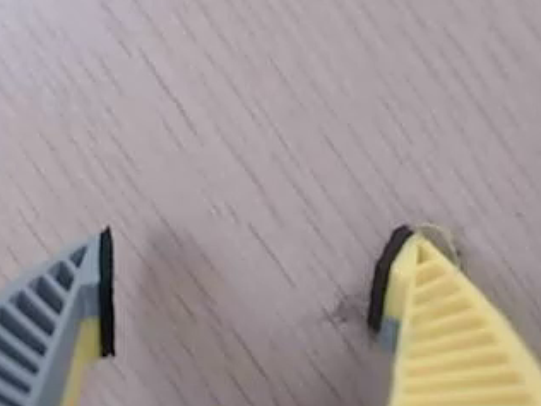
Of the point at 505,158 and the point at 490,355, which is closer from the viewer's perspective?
the point at 490,355

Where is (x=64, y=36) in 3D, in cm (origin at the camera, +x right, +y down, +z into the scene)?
(-3.2, -2.6, 11.9)

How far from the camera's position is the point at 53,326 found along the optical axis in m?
0.102

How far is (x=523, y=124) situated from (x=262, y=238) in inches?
1.66

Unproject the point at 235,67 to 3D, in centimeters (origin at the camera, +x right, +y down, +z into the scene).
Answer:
(-0.5, -2.1, 12.0)

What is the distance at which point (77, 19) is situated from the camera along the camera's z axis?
11.9cm

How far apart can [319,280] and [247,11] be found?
0.144 ft

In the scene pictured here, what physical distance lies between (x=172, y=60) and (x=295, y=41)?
0.019 meters

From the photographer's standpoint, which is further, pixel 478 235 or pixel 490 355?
pixel 478 235

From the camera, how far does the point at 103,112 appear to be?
12.2 centimetres

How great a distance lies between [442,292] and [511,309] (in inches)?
0.94

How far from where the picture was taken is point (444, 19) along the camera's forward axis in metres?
0.119

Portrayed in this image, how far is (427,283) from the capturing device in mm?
112

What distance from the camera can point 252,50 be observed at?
120 mm

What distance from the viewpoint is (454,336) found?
103 mm

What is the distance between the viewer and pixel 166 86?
0.397ft

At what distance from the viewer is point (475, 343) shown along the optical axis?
10.2 cm

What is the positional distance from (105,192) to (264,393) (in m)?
0.042

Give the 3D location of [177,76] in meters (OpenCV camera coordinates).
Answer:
(-0.014, -0.020, 0.121)

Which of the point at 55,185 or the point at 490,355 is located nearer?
the point at 490,355

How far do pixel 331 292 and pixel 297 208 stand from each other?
1.5 centimetres
